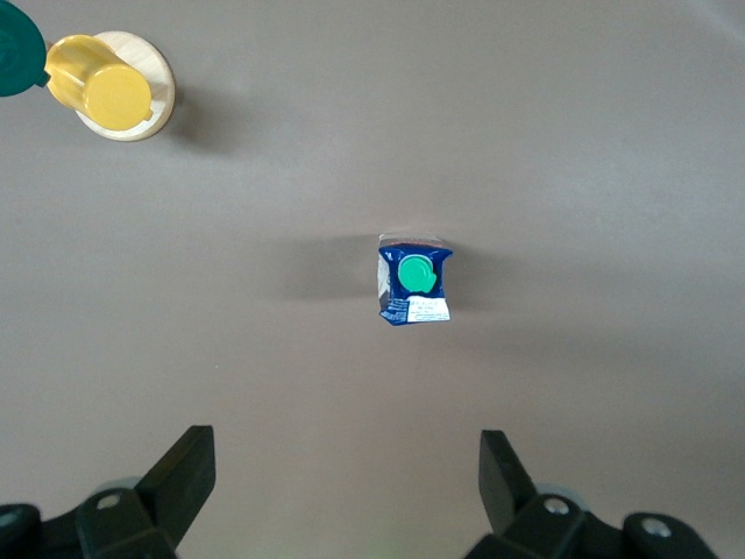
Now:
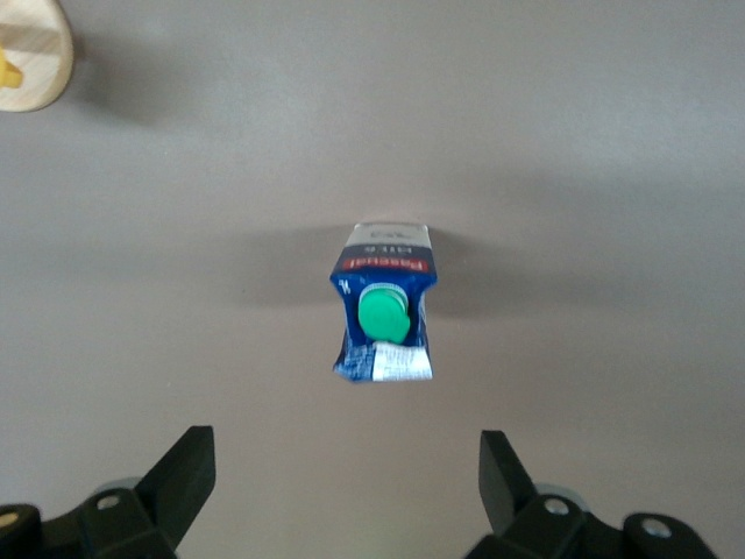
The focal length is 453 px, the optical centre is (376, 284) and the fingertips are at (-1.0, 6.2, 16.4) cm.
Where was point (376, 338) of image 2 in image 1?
[410, 290]
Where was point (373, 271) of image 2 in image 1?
[408, 247]
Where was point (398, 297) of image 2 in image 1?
[426, 262]
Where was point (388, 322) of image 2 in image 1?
[420, 278]
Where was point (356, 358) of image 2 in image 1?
[396, 306]
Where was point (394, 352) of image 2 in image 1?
[422, 302]
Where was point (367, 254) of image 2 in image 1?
[400, 241]
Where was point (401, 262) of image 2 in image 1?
[426, 243]
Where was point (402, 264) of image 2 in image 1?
[427, 244]
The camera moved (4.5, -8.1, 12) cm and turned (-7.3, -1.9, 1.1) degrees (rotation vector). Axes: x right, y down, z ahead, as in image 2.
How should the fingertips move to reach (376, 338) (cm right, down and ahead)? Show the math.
Same point in image 1: (410, 290)
Lens distortion: small
Corrected for the turn = (410, 290) rotated by (7.3, 1.9, -1.1) degrees = (425, 231)
Shift in y = 231 - 338 = -107 px
Pixels from centre = 231 - 284 = -53 px
Depth = (focal length · move down - pixels from centre · move ahead) / shift = (453 · (-8.1) - (-53) · 12) / (-107) = (-3669.3 - (-636)) / (-107) = -3033.3 / (-107) = 28.3 cm
Right of the camera = (x - centre x) · depth / focal length = (376 - 376) · 28.3 / 453 = 0.0 cm
Down from the camera = (y - centre y) · depth / focal length = (338 - 284) · 28.3 / 453 = 3.4 cm
Offset = (right, down, depth) - fingertips = (0.0, 3.4, 28.3) - (-1.0, 6.2, 16.4) = (1.0, -2.8, 11.9) cm
Between the fingers? no
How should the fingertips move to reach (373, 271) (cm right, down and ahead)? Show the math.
Same point in image 1: (408, 247)
Lens distortion: small
Corrected for the turn = (408, 247) rotated by (7.3, 1.9, -1.1) degrees = (423, 187)
Shift in y = 187 - 271 = -84 px
Pixels from centre = 187 - 284 = -97 px
Depth = (focal length · move down - pixels from centre · move ahead) / shift = (453 · (-8.1) - (-97) · 12) / (-84) = (-3669.3 - (-1164)) / (-84) = -2505.3 / (-84) = 29.8 cm
Right of the camera = (x - centre x) · depth / focal length = (373 - 376) · 29.8 / 453 = -0.2 cm
Down from the camera = (y - centre y) · depth / focal length = (271 - 284) · 29.8 / 453 = -0.9 cm
Offset = (right, down, depth) - fingertips = (-0.2, -0.9, 29.8) - (-1.0, 6.2, 16.4) = (0.8, -7.1, 13.4) cm
Between the fingers? no
